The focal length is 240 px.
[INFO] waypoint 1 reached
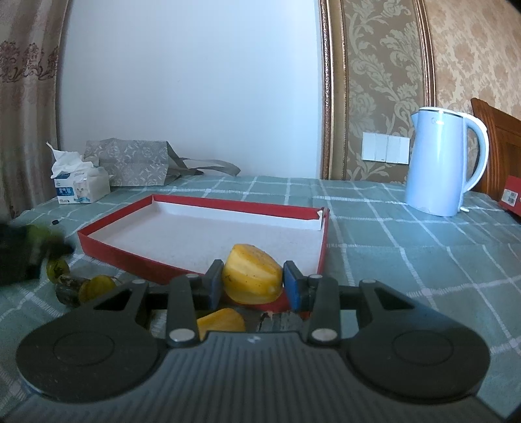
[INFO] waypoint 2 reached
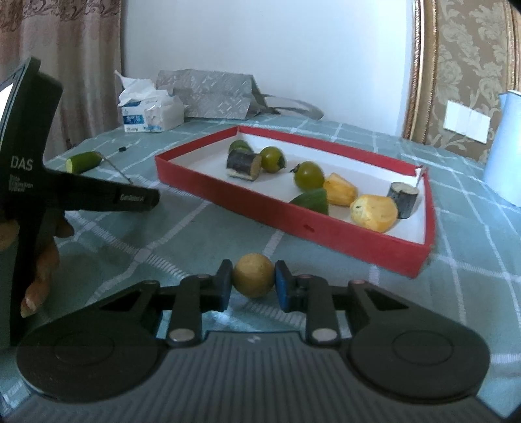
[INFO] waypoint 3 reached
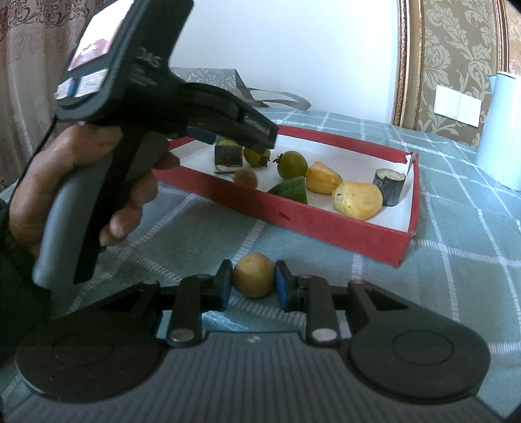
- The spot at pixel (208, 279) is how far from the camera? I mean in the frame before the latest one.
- 9.7 cm
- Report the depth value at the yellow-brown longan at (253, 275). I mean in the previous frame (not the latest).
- 12.4 cm
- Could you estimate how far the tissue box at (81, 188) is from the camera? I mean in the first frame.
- 47.1 cm
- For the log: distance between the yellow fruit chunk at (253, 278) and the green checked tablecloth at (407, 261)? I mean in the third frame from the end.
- 25.5 cm
